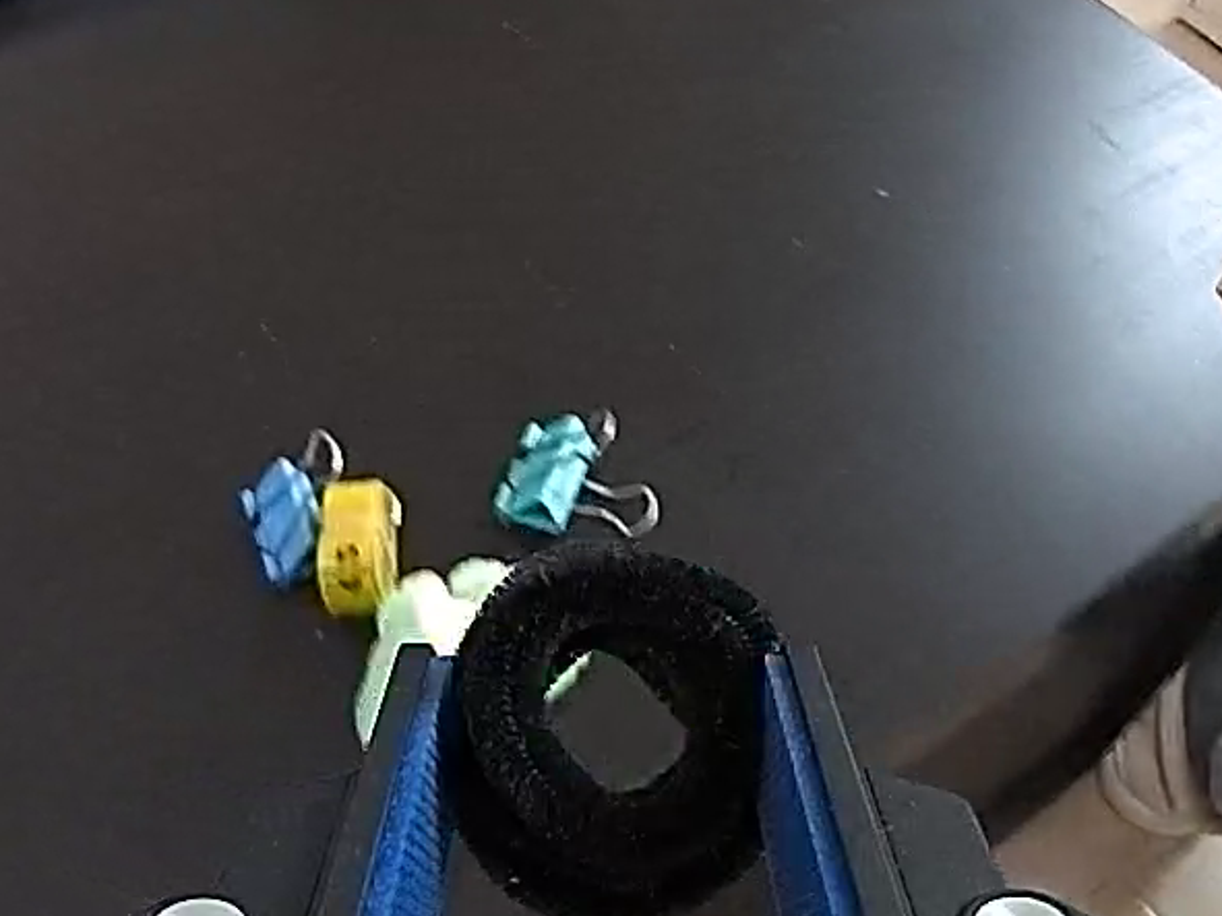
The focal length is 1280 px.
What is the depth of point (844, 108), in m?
0.39
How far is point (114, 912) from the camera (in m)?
0.22
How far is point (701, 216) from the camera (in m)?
0.35
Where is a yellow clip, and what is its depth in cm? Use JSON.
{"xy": [356, 513], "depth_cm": 26.4}
